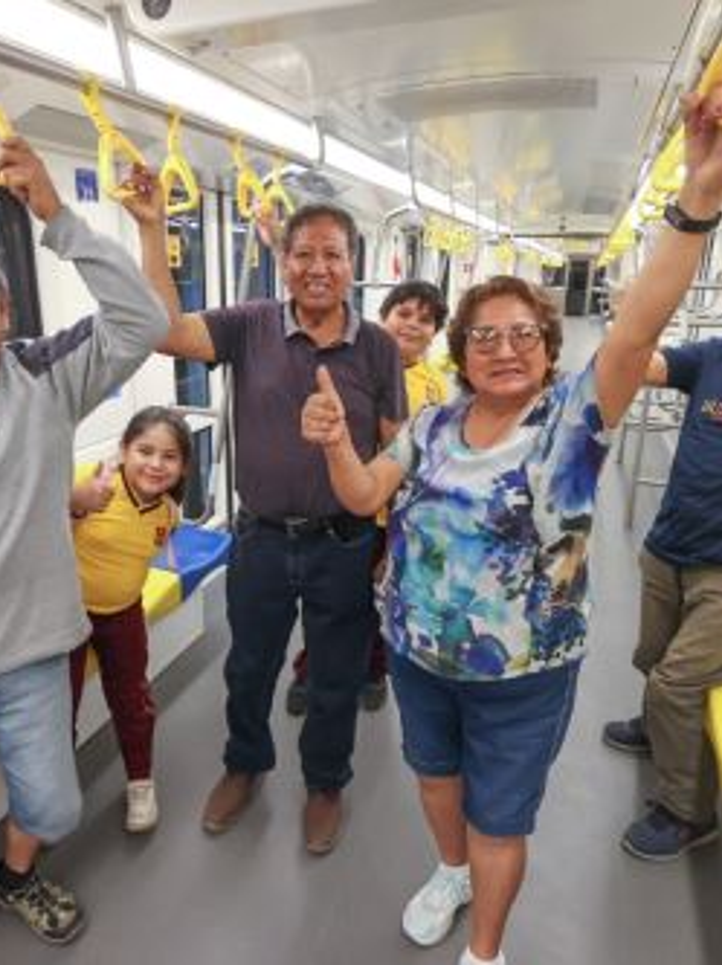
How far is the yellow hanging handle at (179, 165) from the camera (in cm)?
201.8
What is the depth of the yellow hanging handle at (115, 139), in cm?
167.8
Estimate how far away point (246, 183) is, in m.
2.434
